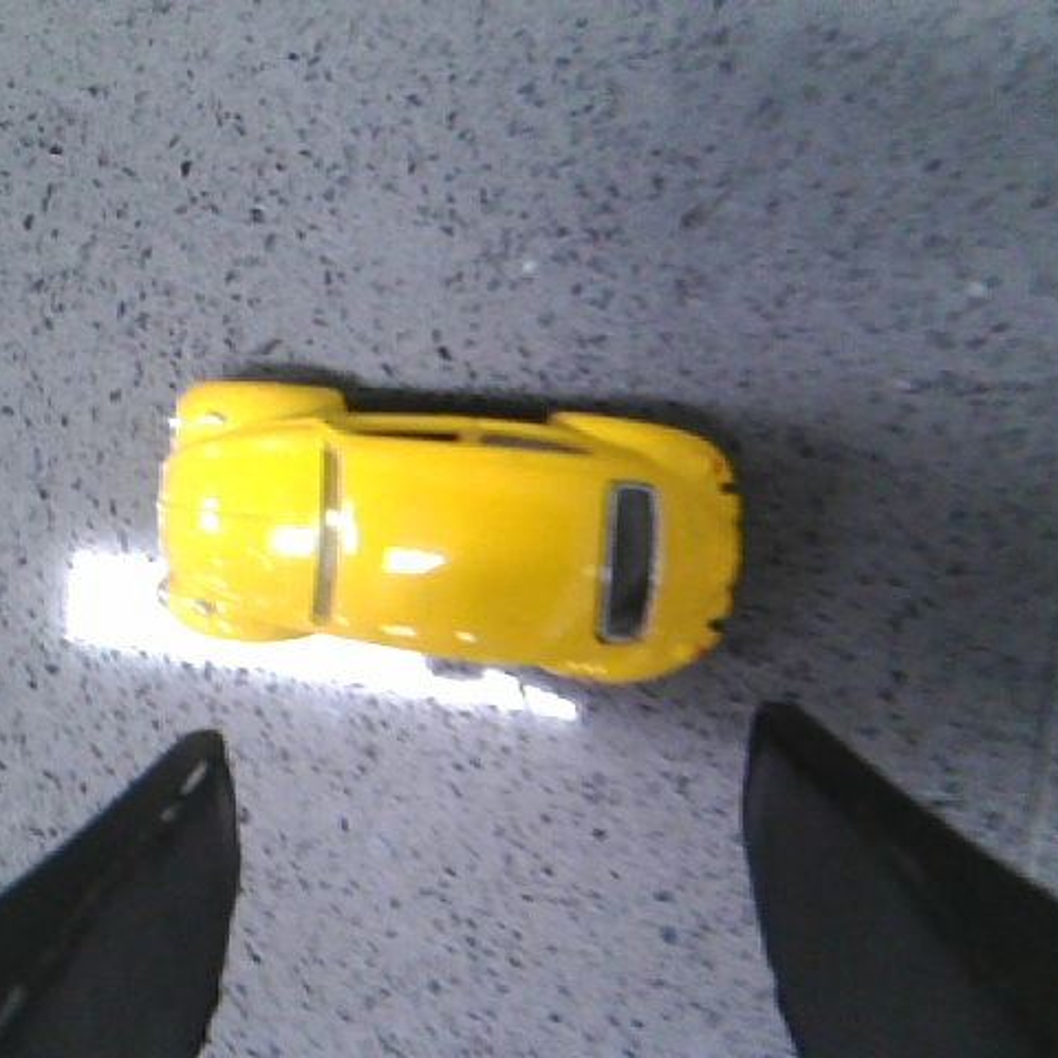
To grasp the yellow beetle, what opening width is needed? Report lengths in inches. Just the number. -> 1.6
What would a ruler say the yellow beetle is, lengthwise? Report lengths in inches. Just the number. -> 4.0
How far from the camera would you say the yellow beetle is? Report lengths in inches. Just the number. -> 6.9
